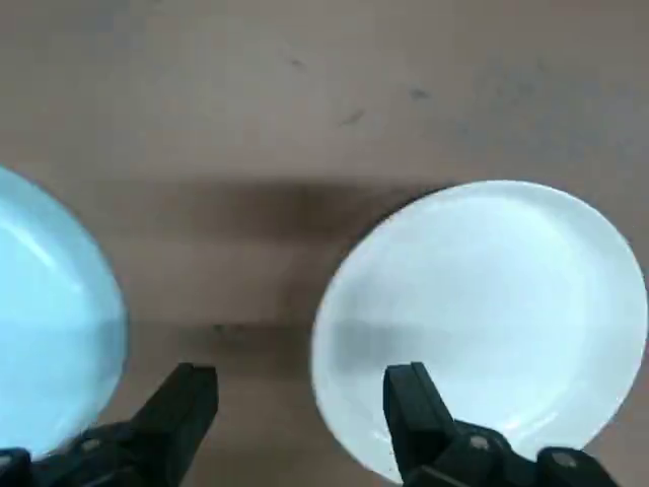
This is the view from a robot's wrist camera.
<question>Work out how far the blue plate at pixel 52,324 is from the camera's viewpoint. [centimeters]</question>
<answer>18.0 cm.</answer>
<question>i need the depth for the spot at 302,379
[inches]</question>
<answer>9.0 in.</answer>
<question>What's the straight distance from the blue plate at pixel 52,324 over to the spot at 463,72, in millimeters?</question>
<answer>232 mm.</answer>
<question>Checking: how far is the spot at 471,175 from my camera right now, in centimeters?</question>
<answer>20.9 cm.</answer>
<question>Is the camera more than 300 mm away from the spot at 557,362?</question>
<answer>No.</answer>
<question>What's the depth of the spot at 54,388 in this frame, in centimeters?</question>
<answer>18.7 cm.</answer>
